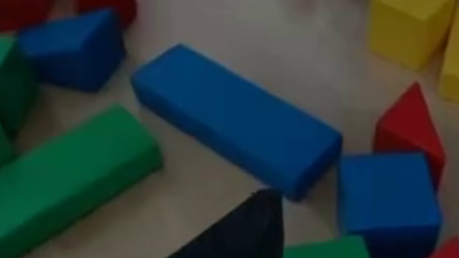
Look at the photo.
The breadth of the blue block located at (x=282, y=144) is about 1.2 in.
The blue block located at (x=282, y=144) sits 8.8 in from the camera.
